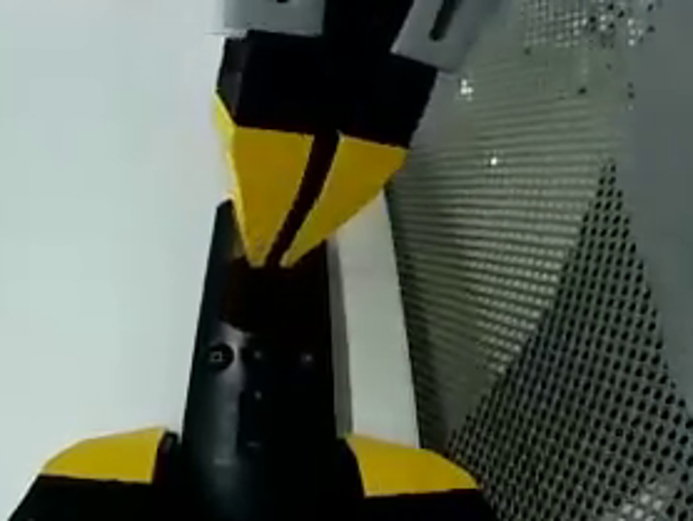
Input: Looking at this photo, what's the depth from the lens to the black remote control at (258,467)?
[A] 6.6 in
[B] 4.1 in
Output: B
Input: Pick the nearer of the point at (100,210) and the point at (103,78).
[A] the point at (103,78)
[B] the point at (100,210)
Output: B
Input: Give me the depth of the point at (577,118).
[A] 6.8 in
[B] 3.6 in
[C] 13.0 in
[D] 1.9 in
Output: A
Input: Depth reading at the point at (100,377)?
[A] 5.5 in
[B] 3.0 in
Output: A
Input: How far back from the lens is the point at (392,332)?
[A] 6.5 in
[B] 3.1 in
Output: A
